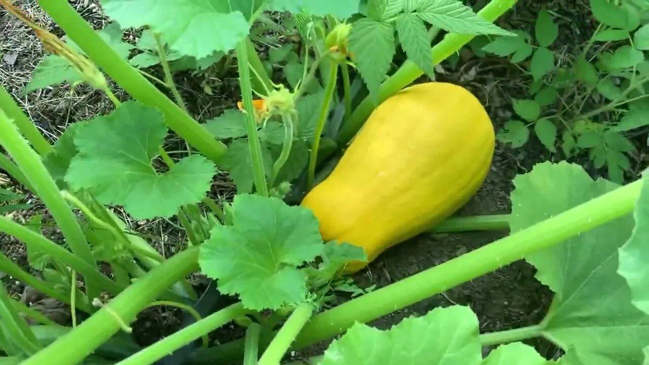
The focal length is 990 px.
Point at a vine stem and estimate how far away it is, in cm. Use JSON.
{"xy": [250, 120], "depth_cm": 94.1}
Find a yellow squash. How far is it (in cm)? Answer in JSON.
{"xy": [405, 168], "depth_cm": 115.6}
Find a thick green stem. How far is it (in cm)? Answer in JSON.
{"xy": [459, 270], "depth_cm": 92.3}
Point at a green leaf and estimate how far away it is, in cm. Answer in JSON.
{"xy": [411, 341], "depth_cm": 82.0}
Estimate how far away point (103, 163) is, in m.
0.901
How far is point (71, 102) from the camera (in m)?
1.375
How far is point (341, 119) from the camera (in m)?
1.282
